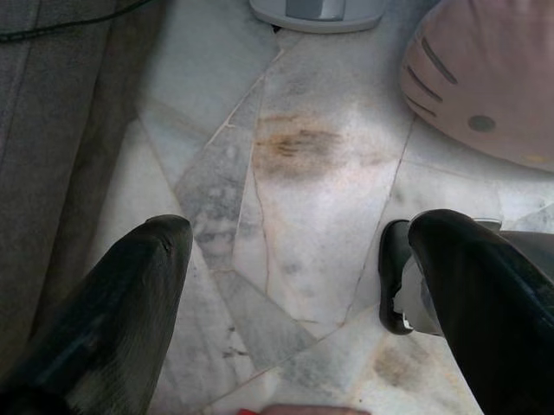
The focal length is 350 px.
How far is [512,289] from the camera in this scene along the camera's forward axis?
6.2 centimetres

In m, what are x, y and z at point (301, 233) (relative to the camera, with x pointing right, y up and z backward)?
(0.040, -0.047, -0.598)

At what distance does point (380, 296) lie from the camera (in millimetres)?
591

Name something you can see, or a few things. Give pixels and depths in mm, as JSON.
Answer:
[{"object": "pale marble floor", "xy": [302, 217], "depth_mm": 598}]

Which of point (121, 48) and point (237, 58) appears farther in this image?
point (237, 58)

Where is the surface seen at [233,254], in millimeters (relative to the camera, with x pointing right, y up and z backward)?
(-78, -84, -608)

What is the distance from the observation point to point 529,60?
1.171 feet

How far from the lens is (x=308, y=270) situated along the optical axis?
0.599 meters

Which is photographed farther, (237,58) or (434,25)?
(237,58)

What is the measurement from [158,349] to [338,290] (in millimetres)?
544

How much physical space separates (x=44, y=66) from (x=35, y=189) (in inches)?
4.90

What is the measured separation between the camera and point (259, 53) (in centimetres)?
61.7

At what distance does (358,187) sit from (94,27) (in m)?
0.430

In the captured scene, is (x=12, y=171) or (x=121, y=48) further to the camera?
(x=121, y=48)

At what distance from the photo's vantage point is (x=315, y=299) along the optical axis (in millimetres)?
599

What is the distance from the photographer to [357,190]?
0.594 metres

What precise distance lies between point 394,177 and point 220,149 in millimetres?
302

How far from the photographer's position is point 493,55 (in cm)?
38.3
